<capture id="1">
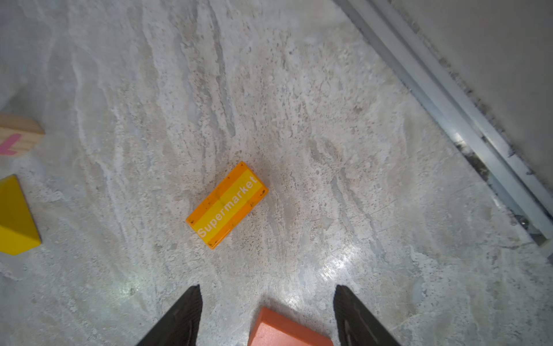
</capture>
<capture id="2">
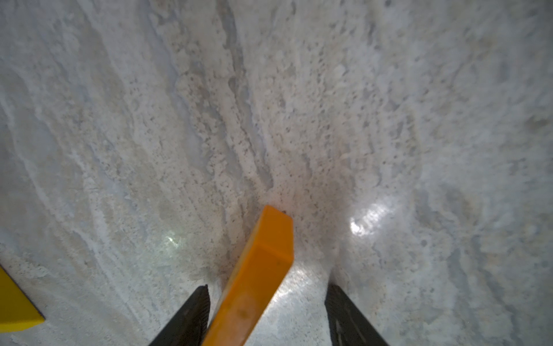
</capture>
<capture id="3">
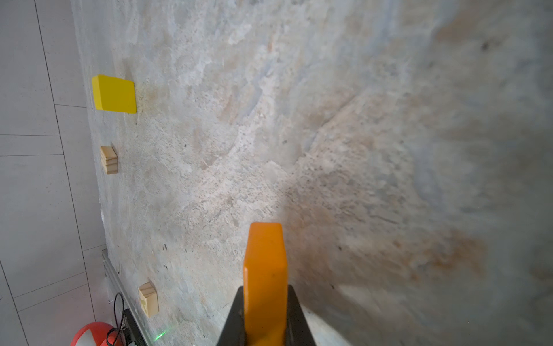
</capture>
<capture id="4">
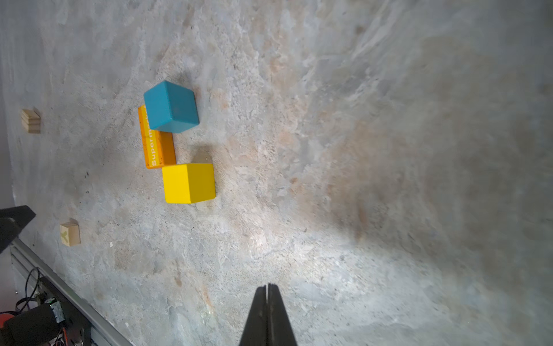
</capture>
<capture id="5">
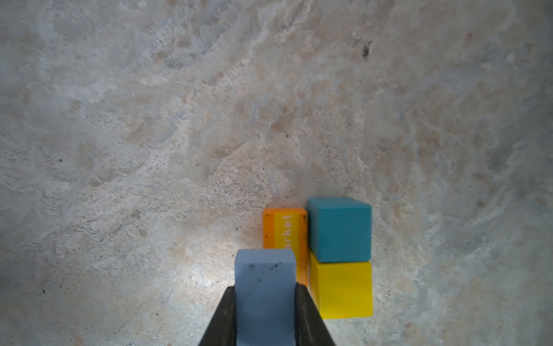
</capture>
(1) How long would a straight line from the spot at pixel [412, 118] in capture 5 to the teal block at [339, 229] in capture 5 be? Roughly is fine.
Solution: 9 centimeters
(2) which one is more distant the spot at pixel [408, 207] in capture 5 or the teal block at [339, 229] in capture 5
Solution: the spot at pixel [408, 207] in capture 5
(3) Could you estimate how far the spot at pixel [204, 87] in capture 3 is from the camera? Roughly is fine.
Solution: 13 centimeters
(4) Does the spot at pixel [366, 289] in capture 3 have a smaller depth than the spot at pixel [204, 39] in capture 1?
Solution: yes
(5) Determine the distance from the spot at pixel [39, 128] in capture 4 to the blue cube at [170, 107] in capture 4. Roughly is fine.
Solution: 38 centimeters
